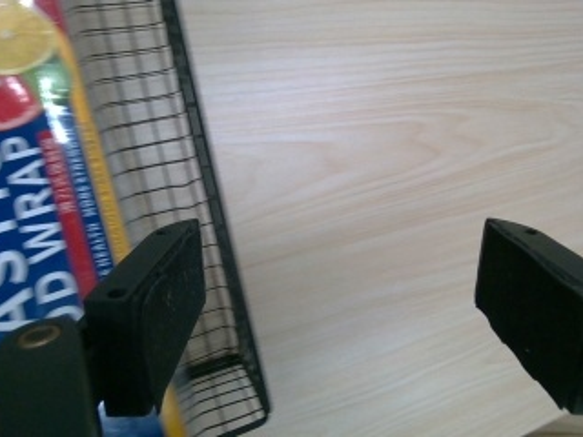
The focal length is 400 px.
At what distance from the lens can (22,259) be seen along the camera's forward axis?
117 millimetres

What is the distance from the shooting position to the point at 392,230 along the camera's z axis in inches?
10.82

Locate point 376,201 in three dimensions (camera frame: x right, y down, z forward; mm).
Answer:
(58, -12, 270)

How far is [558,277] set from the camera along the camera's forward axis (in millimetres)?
71

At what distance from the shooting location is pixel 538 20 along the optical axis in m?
0.312

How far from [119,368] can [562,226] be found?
364 mm

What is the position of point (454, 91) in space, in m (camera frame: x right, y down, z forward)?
(0.121, -0.094, 0.289)

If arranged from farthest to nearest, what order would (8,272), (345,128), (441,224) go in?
(441,224), (345,128), (8,272)

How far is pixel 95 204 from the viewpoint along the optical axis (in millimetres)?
126

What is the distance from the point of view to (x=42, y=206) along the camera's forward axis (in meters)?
0.121

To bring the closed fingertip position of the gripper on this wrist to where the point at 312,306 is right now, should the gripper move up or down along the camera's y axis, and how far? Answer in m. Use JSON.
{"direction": "down", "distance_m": 0.050}

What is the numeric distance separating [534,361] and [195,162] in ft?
0.656

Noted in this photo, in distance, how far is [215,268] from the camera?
242 mm

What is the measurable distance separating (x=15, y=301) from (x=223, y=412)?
163mm

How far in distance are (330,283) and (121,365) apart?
0.203 m

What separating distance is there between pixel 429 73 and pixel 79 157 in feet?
0.795

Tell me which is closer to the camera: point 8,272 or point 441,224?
point 8,272

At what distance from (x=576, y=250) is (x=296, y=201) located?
0.845 feet

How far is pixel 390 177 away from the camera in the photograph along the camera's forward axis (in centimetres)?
27.4

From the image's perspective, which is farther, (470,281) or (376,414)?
(470,281)

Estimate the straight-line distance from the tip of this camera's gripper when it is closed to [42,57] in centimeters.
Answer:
11.6

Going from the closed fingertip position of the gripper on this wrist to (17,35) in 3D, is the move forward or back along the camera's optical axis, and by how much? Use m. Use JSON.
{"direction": "forward", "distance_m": 0.020}

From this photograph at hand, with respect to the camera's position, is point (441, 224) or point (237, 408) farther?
point (441, 224)

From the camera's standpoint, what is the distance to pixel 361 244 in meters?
0.268

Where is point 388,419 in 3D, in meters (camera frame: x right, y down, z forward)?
(0.070, 0.144, 0.278)

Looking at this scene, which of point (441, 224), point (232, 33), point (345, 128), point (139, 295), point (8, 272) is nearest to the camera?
point (139, 295)

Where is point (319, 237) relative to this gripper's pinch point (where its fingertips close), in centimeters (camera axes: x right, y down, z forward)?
(0.6, 0.5, 14.6)
